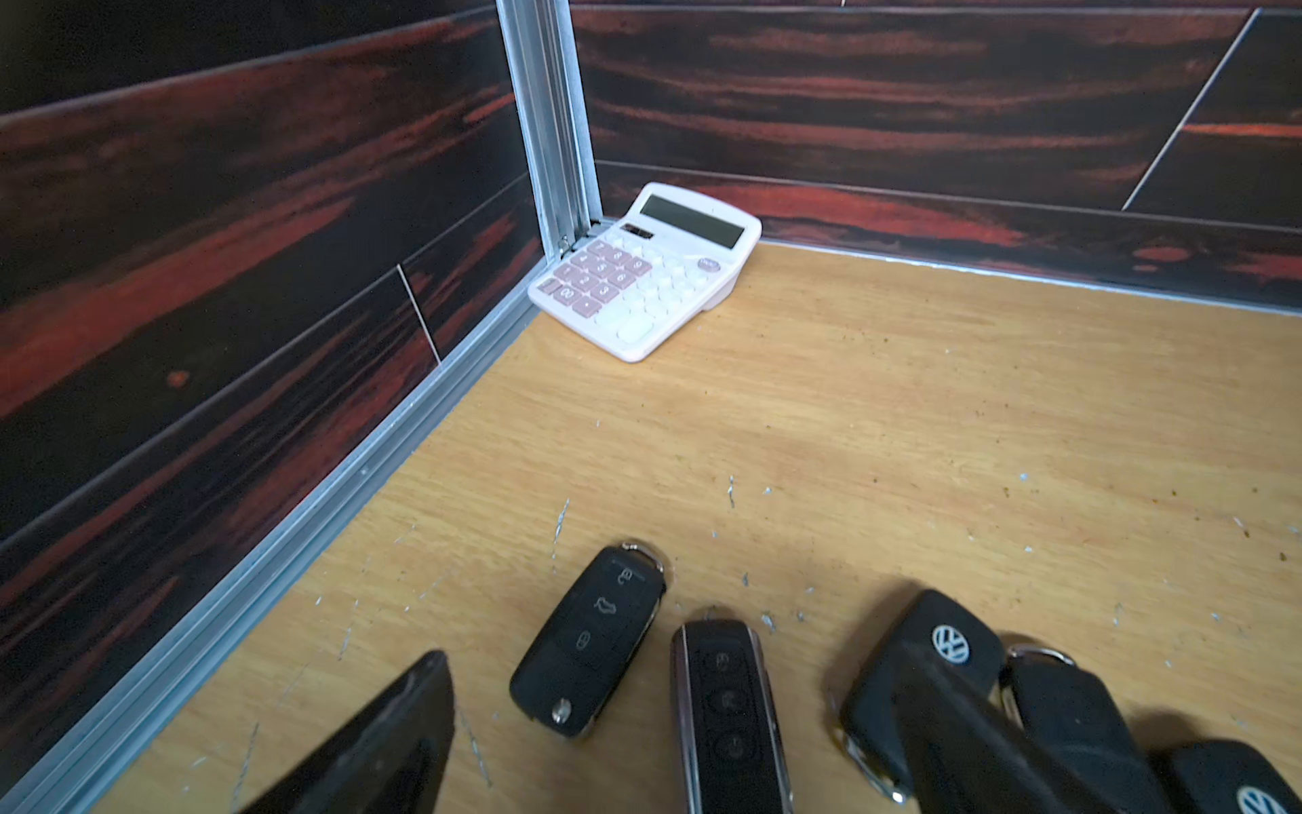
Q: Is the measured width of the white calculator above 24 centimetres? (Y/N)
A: N
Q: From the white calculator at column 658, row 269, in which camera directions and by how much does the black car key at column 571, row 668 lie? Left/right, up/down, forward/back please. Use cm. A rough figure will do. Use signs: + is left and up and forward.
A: (3, -19, -18)
